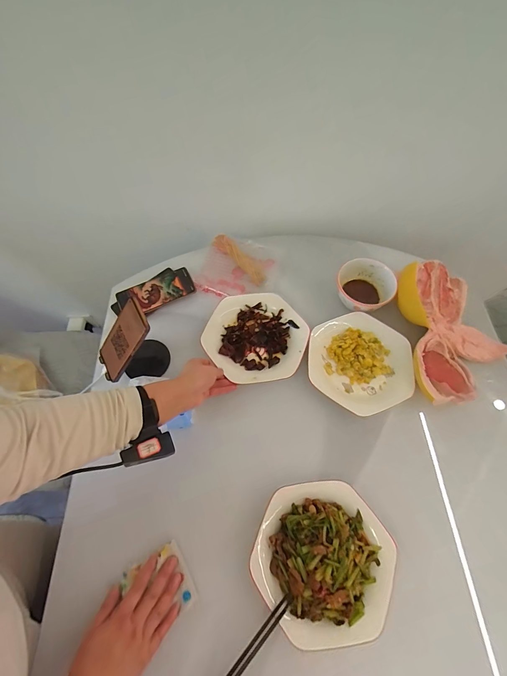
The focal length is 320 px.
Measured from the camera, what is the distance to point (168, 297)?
66.2 centimetres

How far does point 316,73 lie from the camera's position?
18.87 inches

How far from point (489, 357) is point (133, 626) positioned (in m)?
0.749

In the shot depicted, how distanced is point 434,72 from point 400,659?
947 millimetres

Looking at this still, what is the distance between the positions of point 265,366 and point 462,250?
2.481ft

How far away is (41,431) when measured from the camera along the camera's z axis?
360 mm

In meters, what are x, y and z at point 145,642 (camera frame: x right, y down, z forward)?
(-0.144, 0.407, 0.421)

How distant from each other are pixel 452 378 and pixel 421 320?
0.409ft

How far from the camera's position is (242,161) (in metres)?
0.598

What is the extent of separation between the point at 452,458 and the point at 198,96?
0.742m

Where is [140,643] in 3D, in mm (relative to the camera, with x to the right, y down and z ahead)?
(-148, 401, 415)

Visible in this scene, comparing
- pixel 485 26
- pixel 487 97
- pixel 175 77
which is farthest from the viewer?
pixel 487 97

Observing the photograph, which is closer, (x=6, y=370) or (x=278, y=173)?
(x=278, y=173)

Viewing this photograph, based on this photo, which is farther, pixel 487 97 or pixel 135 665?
pixel 487 97

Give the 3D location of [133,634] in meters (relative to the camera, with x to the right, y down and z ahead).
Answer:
(-0.158, 0.392, 0.417)

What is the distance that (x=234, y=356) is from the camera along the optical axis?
621 mm

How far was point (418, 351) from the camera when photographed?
0.598m

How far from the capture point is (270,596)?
447mm

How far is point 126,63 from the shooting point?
0.920 feet

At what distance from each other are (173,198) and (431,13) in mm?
506

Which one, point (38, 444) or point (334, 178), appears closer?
point (38, 444)

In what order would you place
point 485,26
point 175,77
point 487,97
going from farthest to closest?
point 487,97 > point 485,26 > point 175,77

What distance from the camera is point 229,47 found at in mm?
340
